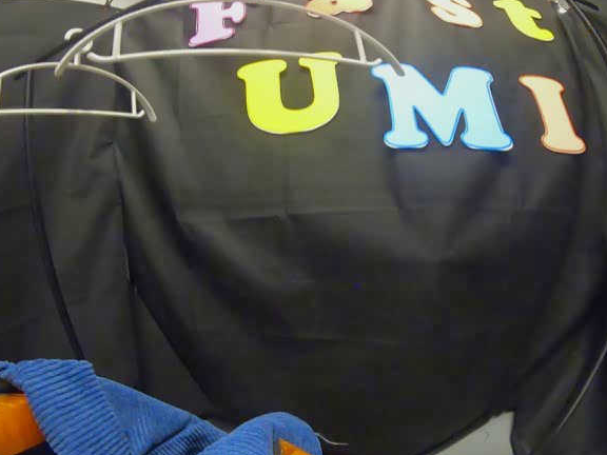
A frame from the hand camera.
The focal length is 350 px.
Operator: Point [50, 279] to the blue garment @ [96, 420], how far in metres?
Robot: 0.556
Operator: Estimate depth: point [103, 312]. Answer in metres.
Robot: 0.962
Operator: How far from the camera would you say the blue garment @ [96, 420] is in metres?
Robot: 0.125
